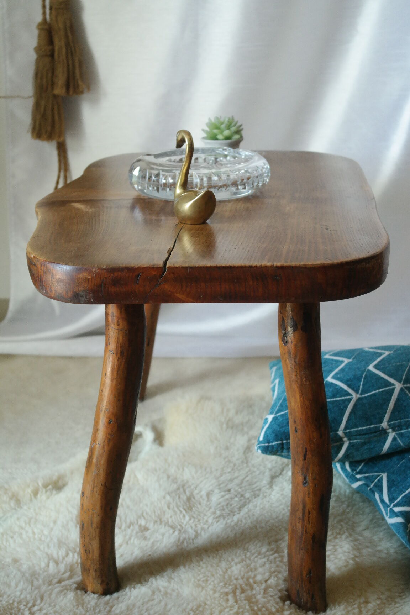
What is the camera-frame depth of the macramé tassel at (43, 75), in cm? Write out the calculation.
Opposite edges: (46, 19), (45, 140)
Real span across the line of sight ≈ 21.6 cm
Span in pixels = √((46 − 45)² + (140 − 19)²) = 121 px
Focal length ≈ 990 px
Depth = focal length × real span / span in pixels = 990 × 21.6 / 121 = 176.7 cm
